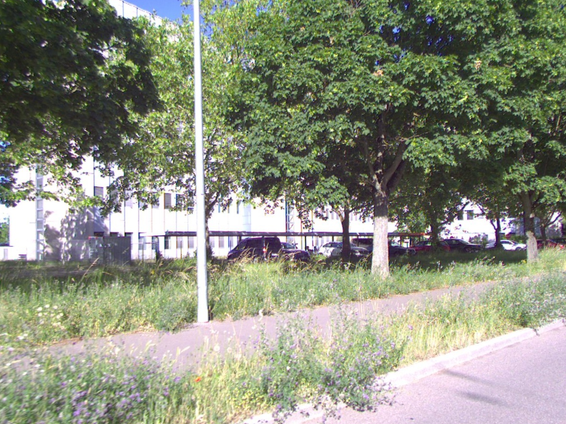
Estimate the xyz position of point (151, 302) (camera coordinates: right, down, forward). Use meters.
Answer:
(-2.29, 1.51, 8.06)

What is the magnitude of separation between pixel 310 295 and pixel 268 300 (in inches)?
66.7

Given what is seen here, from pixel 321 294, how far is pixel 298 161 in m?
3.26

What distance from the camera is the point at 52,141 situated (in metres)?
9.09

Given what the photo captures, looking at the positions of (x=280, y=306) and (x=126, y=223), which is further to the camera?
(x=126, y=223)

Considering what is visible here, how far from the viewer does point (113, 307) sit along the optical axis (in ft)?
24.6

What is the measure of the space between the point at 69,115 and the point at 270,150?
5425 millimetres

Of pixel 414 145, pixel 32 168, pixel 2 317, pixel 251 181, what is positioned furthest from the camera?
pixel 32 168

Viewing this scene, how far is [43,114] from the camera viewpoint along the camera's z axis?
7.77 metres

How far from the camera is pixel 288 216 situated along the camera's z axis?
6887cm

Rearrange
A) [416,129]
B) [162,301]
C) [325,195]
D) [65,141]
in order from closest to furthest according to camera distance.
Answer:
1. [162,301]
2. [65,141]
3. [325,195]
4. [416,129]

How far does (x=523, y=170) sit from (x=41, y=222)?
47472mm

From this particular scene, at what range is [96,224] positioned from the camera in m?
45.9

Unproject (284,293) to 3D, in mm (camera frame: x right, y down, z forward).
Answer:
(30, 1593, 9653)

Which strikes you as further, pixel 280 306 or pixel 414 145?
pixel 414 145

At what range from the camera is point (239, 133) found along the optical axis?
1925cm

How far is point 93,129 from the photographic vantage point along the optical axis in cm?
755

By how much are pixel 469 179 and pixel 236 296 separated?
11.9 meters

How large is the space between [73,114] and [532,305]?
779cm

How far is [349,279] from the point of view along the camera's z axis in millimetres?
11723

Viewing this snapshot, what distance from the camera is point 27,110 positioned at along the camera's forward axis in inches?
296

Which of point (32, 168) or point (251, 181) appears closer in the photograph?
point (251, 181)

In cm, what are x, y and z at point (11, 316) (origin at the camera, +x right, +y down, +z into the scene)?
(-402, 150, 669)
